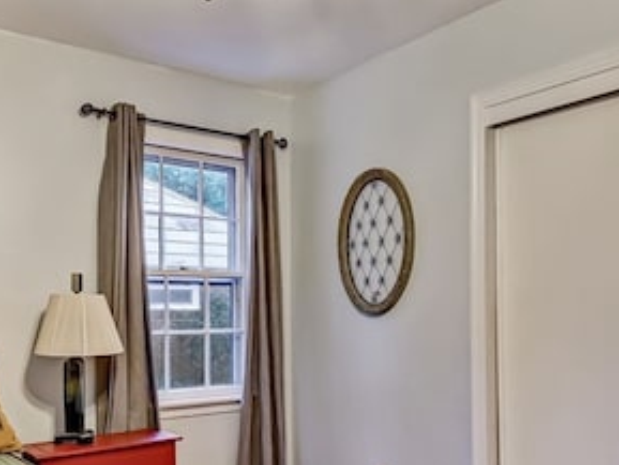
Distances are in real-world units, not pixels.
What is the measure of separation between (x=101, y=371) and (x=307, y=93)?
1.98 meters

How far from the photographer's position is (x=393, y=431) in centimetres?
315

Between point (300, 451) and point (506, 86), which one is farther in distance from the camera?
point (300, 451)

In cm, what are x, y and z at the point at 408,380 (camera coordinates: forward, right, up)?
(311, 47, -72)

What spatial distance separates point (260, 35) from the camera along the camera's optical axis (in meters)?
3.10

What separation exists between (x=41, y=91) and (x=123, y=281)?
0.96 metres

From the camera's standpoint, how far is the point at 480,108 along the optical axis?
2920mm

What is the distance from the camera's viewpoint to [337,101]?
3.68 meters

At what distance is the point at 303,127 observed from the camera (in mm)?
3909

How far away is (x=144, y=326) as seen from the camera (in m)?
3.10

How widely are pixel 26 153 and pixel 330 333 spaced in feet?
5.89

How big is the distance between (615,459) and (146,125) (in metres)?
2.57

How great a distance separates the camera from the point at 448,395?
2.91m

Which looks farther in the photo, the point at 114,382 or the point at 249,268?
the point at 249,268

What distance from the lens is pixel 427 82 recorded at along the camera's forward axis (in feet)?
10.4

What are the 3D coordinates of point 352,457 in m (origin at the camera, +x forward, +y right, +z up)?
(3.35, 0.22, -1.20)

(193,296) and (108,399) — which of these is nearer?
(108,399)

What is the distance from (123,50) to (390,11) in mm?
1281

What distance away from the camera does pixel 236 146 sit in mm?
3707

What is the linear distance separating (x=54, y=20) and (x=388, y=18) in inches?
57.4

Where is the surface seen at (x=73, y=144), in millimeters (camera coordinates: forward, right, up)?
(3121, -1142, 413)
